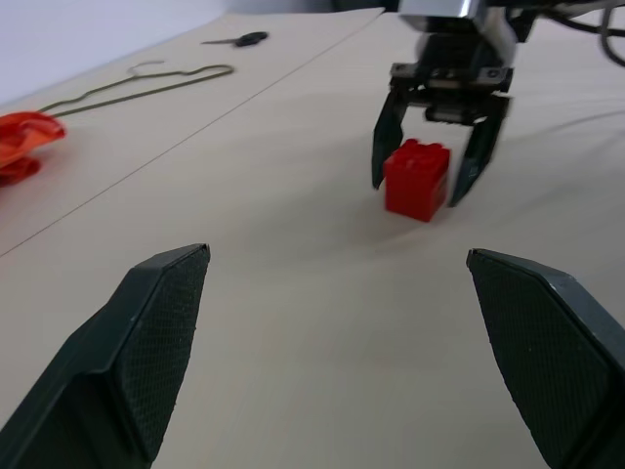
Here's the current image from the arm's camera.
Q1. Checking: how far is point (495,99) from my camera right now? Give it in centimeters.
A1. I'd say 24.9 cm.

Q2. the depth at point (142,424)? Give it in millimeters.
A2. Maybe 64 mm.

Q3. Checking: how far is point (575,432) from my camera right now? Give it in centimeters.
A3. About 6.3 cm.

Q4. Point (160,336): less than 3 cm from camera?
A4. No

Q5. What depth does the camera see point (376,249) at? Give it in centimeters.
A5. The camera is 24.8 cm from point (376,249).

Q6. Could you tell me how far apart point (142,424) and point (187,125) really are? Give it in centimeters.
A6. My estimate is 46.0 cm.

